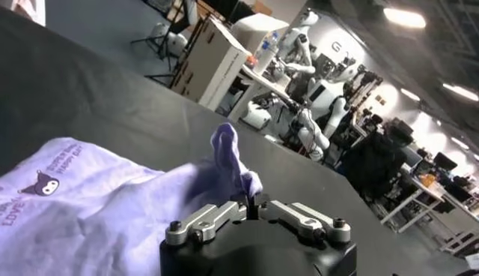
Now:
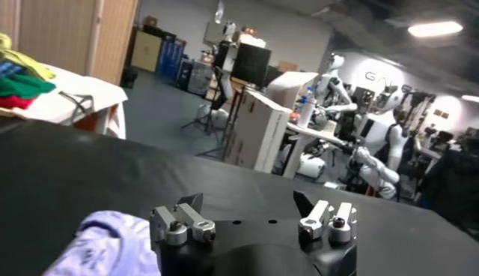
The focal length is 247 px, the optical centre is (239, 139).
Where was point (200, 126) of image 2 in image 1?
[154, 46]
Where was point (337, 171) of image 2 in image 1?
[279, 127]
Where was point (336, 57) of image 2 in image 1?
[311, 13]
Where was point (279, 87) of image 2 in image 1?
[246, 27]
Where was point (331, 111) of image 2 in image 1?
[290, 68]
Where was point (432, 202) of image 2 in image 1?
[347, 171]
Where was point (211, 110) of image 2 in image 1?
[169, 32]
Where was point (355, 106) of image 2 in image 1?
[313, 70]
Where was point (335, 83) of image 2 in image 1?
[302, 41]
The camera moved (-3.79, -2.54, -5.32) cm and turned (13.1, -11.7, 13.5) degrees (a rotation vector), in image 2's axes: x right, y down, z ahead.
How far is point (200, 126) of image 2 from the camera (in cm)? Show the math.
In image 1: (154, 46)
Lens distortion: small
Corrected for the turn = (154, 46) rotated by (-13.1, 11.7, -13.5) degrees = (199, 123)
Shift in y = 123 - 126 = -3 px, too small to triangulate
Depth by eye ≈ 377.0 cm
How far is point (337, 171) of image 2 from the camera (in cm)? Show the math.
In image 1: (279, 127)
Lens distortion: small
Corrected for the turn = (279, 127) rotated by (-13.1, 11.7, -13.5) degrees = (336, 169)
Shift in y = 169 - 171 = -2 px, too small to triangulate
Depth by eye ≈ 371.3 cm
